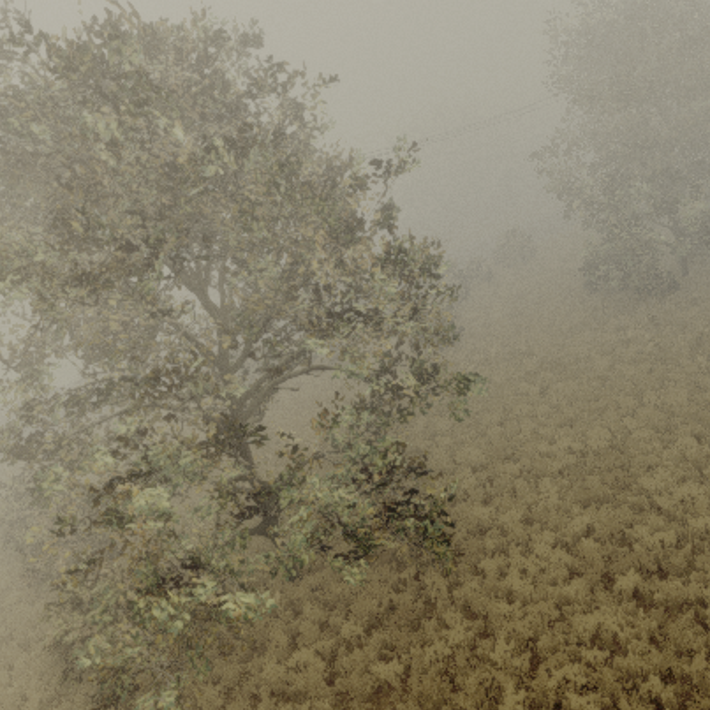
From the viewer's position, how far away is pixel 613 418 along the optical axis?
18220 mm

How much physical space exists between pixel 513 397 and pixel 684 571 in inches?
387

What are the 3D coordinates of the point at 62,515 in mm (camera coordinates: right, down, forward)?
(-5131, 2741, 10313)

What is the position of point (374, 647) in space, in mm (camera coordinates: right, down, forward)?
(422, 6111, 12729)

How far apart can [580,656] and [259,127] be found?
38.0 feet

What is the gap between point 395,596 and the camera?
1349 cm

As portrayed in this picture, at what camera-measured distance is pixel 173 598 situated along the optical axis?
9.69m

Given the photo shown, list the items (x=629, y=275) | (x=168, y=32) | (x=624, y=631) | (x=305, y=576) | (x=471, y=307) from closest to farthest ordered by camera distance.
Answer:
(x=168, y=32) → (x=624, y=631) → (x=305, y=576) → (x=629, y=275) → (x=471, y=307)

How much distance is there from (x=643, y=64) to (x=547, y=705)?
2416 centimetres

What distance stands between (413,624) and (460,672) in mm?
1791

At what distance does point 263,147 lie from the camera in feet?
29.0

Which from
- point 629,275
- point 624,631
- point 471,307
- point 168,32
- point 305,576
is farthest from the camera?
point 471,307

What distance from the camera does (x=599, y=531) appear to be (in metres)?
13.8

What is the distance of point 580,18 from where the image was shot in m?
24.6

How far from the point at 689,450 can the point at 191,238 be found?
1389 centimetres

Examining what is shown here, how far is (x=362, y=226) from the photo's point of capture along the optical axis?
38.9 ft

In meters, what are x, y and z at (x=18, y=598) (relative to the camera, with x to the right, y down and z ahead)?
(-10.16, 7.20, 18.03)

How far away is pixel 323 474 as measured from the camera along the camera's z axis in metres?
20.1

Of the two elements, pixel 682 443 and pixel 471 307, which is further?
pixel 471 307

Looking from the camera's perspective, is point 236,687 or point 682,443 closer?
point 236,687

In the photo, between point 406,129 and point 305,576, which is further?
point 406,129
